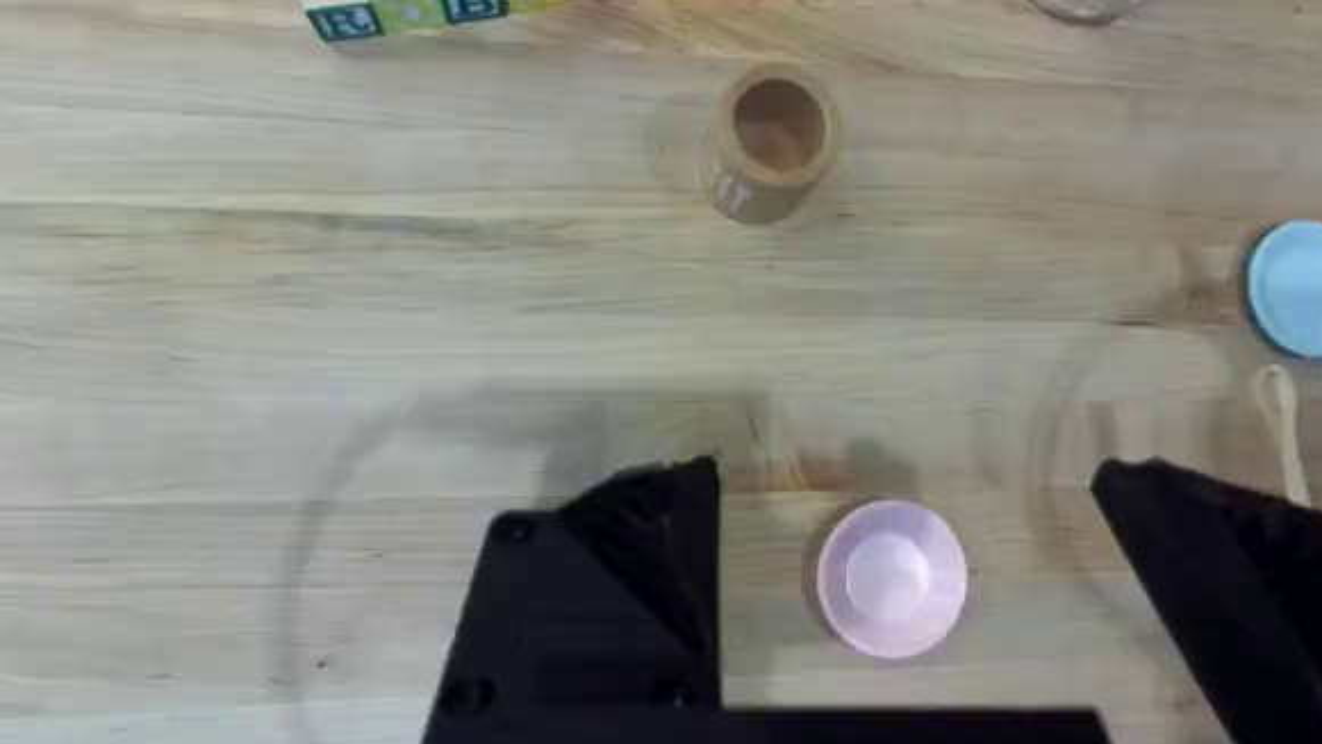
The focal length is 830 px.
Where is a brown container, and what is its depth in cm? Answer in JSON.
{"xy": [781, 94], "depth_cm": 39.1}
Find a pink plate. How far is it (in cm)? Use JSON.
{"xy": [893, 558], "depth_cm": 42.8}
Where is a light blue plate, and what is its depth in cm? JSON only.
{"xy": [1307, 280], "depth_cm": 48.1}
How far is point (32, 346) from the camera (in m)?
0.37
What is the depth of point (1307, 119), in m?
0.50
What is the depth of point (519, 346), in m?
0.41
